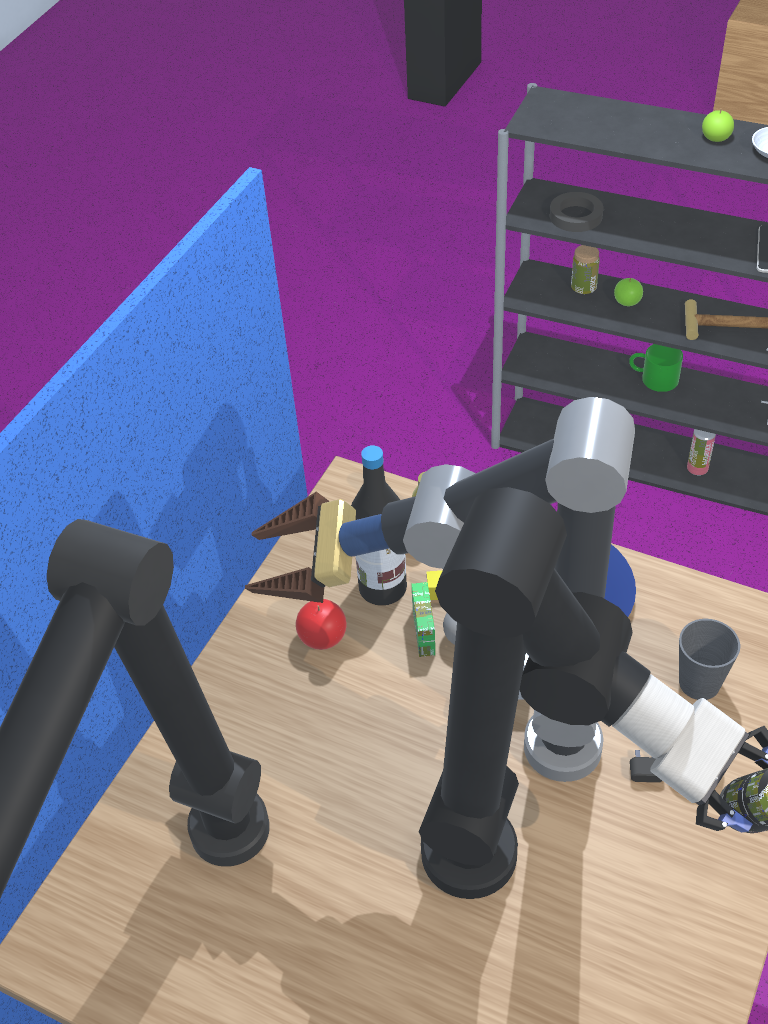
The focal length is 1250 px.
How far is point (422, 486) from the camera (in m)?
1.454
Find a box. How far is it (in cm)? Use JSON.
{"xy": [423, 619], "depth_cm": 183.9}
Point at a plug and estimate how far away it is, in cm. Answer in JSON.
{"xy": [642, 769], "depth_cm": 171.0}
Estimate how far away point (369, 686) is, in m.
1.846
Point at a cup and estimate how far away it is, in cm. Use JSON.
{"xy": [706, 650], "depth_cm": 181.1}
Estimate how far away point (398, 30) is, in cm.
475.1
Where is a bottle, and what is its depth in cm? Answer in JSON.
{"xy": [381, 566], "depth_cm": 187.1}
